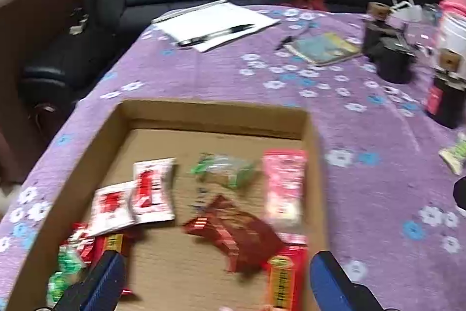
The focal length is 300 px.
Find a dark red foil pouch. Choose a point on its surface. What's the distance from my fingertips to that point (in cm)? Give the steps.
Where the fingertips would meet: pixel (216, 251), depth ≈ 13.1 cm
Dark red foil pouch: pixel (233, 232), depth ≈ 20.2 cm
Forward = object depth − fingertip depth = 20.2 − 13.1 = 7.1 cm
Right of the fingertips ≈ 1.1 cm
Down from the fingertips ≈ 0.6 cm
Straight-line distance = √(forward² + right² + down²) = √(7.1² + 1.1² + 0.6²) = 7.2 cm
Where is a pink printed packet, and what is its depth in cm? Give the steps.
Location: (284, 188)
Edge pixels: (265, 196), (302, 196)
Span in pixels = 302 − 265 = 37 px
Real span ≈ 3.0 cm
Depth = focal length × real span / span in pixels = 300 × 3.0 / 37 = 24.3 cm
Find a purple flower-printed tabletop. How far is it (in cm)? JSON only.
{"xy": [384, 227], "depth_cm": 22.9}
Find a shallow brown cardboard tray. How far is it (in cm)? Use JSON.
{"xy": [311, 148], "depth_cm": 26.2}
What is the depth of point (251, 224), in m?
0.214
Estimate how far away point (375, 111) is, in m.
0.331
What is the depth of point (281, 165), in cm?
26.3
